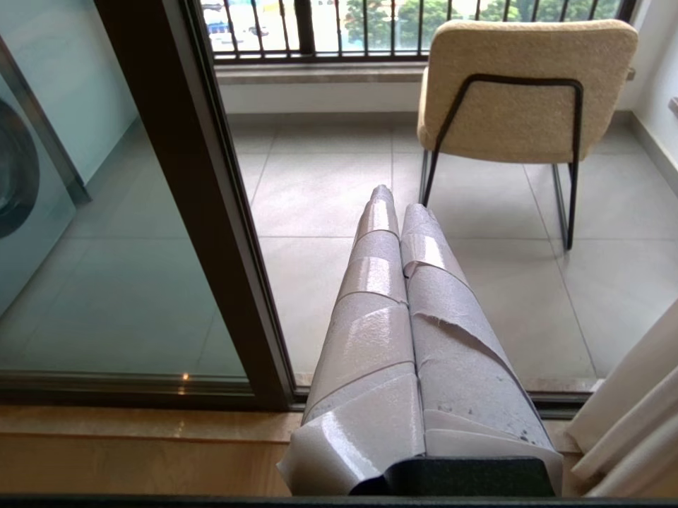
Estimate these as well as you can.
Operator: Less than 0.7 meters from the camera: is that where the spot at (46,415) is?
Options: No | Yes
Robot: No
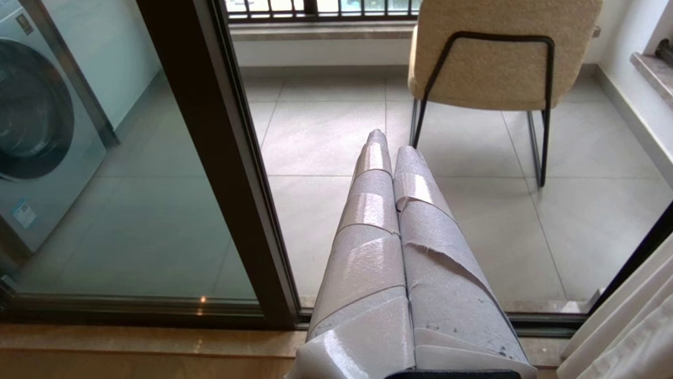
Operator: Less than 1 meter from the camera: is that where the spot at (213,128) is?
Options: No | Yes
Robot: Yes
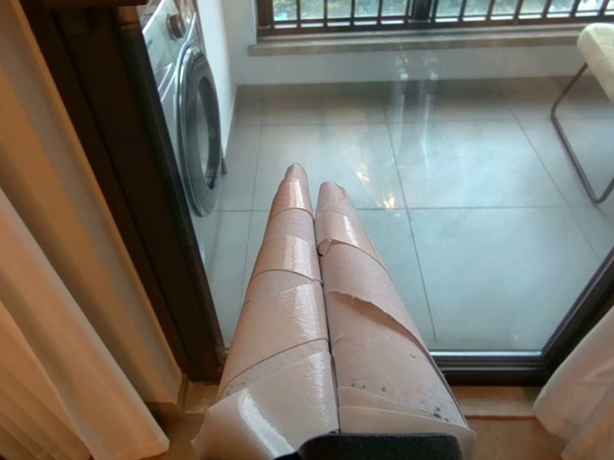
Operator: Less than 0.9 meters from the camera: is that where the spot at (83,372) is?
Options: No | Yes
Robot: Yes
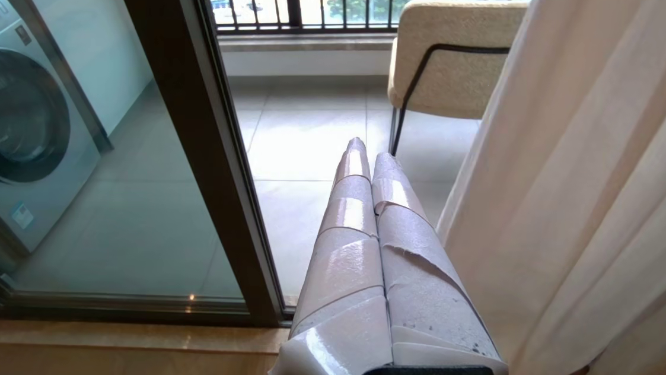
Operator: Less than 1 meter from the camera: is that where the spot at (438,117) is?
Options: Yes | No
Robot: No
